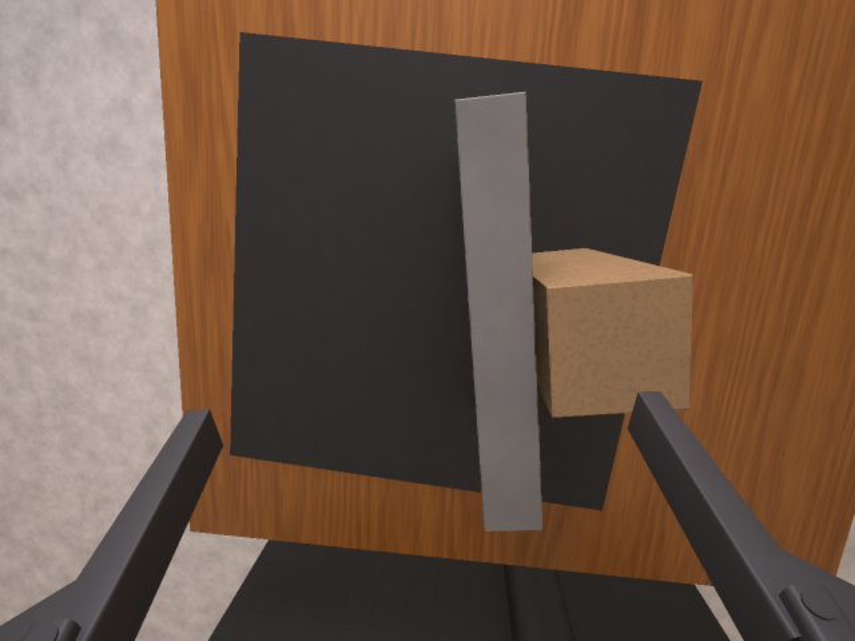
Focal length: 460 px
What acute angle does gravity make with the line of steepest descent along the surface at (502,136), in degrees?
90
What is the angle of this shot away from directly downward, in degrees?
13
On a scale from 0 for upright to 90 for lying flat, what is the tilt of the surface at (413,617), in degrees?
0
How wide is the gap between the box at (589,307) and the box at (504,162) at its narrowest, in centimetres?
0.5
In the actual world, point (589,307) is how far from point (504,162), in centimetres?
8.6
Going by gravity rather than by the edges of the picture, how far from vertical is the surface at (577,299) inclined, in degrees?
90
